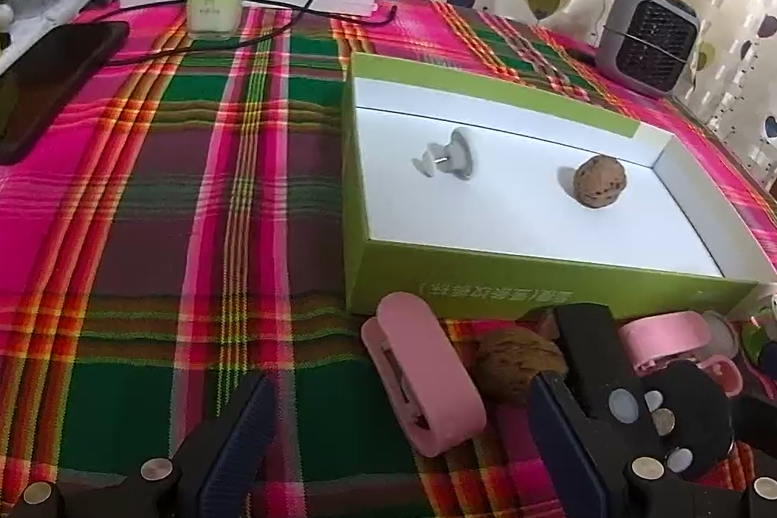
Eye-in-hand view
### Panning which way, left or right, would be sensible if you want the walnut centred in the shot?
right

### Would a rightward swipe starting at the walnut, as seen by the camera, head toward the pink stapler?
no

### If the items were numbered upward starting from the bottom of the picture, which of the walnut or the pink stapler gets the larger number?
the walnut

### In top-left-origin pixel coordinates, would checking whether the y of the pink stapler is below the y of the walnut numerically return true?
no

